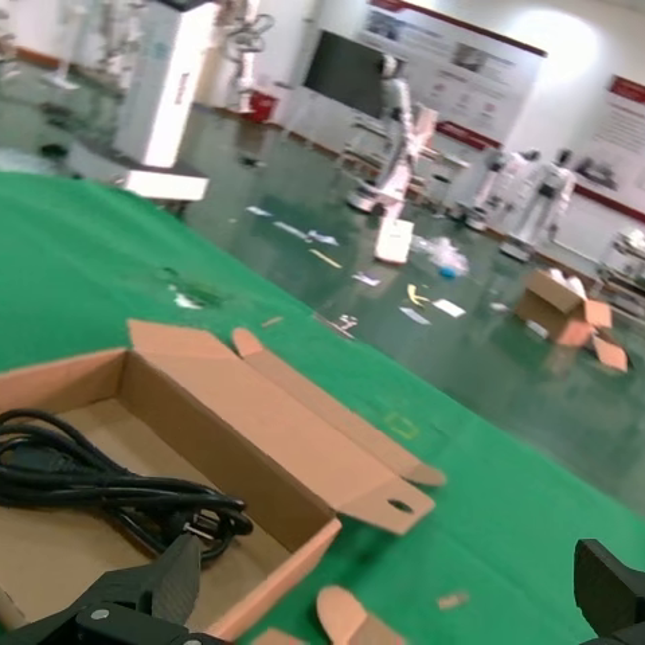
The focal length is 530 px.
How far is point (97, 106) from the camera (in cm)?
505.0
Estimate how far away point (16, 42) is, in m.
5.010
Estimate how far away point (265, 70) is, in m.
6.147
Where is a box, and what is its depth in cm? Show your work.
Position in the image: (566, 316)
Endpoints: (524, 294), (593, 330)
Size in the image = sqrt((593 - 524)**2 + (330 - 294)**2) = 78 px
Physical size ~ 62.3 cm
Distance from the camera = focal length * physical size / size in the image = 530 * 62.3 / 78 = 423.3 cm
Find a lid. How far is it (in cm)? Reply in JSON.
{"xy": [336, 469], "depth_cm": 46.9}
